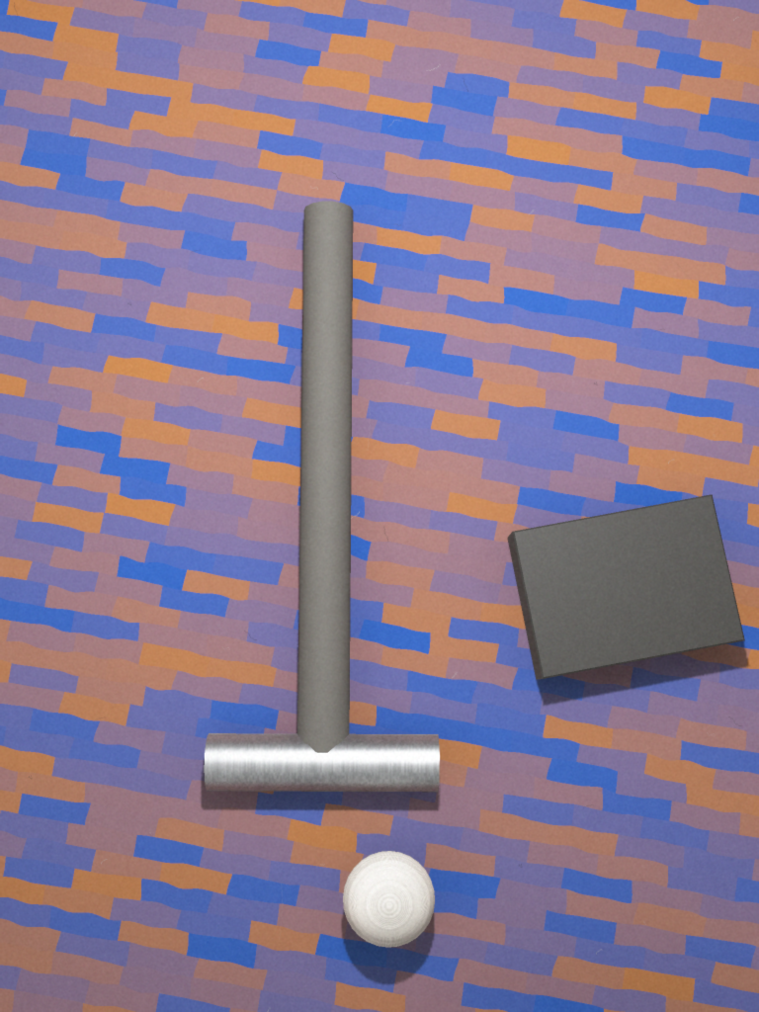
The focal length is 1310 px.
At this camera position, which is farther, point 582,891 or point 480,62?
point 480,62

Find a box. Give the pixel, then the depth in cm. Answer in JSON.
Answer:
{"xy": [625, 587], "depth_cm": 62.5}

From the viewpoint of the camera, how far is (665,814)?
636mm

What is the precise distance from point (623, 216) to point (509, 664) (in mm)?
239

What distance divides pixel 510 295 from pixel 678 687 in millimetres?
214

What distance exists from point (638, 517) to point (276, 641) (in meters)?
0.187

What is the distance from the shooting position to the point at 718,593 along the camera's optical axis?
0.624 m

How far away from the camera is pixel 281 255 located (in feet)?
2.217

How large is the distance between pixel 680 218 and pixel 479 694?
26.6 centimetres

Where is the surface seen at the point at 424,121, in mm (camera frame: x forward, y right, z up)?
(686, 24, 202)

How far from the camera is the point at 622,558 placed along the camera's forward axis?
627mm

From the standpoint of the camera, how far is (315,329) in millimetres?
645

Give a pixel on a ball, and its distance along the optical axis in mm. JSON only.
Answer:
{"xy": [388, 898], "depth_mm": 589}

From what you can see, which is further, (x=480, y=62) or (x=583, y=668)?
(x=480, y=62)

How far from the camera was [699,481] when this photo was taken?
65.9 centimetres

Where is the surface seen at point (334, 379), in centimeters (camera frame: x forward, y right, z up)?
(64.1, -2.2, 6.2)

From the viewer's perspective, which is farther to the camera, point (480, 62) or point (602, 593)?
point (480, 62)

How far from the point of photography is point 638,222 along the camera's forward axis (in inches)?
26.71

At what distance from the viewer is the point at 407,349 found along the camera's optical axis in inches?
26.32
